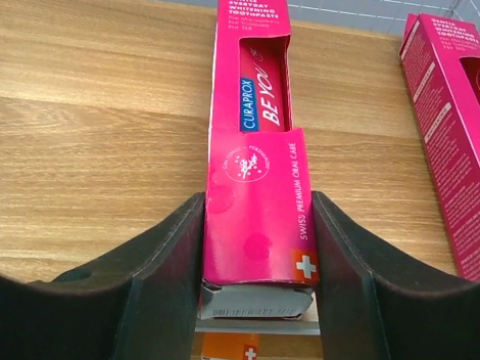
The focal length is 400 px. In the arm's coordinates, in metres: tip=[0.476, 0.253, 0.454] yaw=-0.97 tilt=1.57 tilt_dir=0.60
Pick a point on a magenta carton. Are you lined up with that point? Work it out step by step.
Magenta carton: pixel (259, 272)
Where the gripper would land if it went straight down: (258, 200)
Offset right in the image ≈ -0.002 m
Offset up in the image ≈ -0.034 m
Image right, in the arm's axes = (cos(yaw), sin(yaw)) = (cos(-0.97), sin(-0.97)) = (0.565, -0.825)
Image up, in the arm's axes = (-sin(yaw), cos(yaw)) = (0.825, 0.565)
Move = offset right × image right + offset up × image up = -0.002 × (0.565, -0.825) + (-0.034) × (0.825, 0.565) = (-0.029, -0.018) m
New position = tip + move = (0.476, 0.253) + (-0.029, -0.018) = (0.447, 0.235) m
Length of the move = √((-0.029)² + (-0.018)²) = 0.034 m
Lined up (within 0.02 m)? 0.034 ≥ 0.02, so no
